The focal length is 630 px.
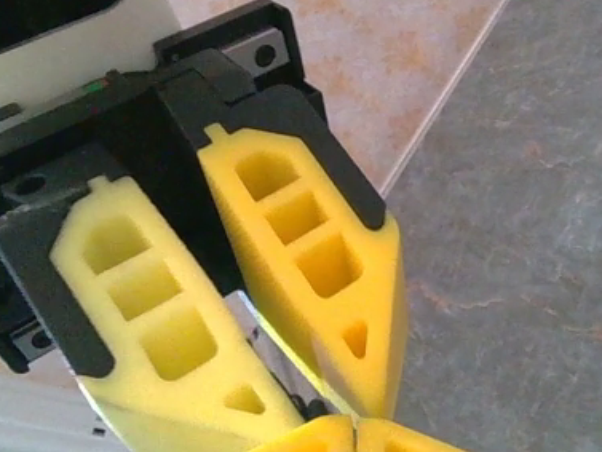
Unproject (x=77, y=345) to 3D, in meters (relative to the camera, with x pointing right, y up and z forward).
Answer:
(-0.036, -0.019, 0.105)

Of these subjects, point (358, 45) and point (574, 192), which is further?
point (358, 45)

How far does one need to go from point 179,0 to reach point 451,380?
1.520ft

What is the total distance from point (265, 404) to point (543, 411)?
13.49 inches

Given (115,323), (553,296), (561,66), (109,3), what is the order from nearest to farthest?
(115,323) < (109,3) < (553,296) < (561,66)

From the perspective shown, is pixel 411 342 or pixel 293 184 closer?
pixel 293 184

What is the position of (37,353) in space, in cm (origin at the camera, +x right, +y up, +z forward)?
(-6.7, -3.3, 16.8)

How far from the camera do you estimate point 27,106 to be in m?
0.150

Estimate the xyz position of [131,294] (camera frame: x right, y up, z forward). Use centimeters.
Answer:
(-2.9, -1.2, 11.2)

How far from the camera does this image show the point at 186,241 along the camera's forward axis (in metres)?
0.161

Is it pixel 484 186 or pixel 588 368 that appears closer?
pixel 588 368

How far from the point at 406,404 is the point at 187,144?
0.424 m

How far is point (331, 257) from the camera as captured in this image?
12.0 centimetres

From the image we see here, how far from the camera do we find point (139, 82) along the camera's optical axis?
139mm

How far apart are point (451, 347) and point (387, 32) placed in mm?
390

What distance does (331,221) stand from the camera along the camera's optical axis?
119mm

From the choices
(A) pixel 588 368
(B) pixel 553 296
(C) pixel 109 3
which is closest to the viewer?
(C) pixel 109 3

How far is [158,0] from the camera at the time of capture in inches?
5.83

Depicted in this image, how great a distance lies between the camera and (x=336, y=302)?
111 millimetres

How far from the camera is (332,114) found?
737mm

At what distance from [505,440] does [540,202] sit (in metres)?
0.180

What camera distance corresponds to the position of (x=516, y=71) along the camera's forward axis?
56.6cm
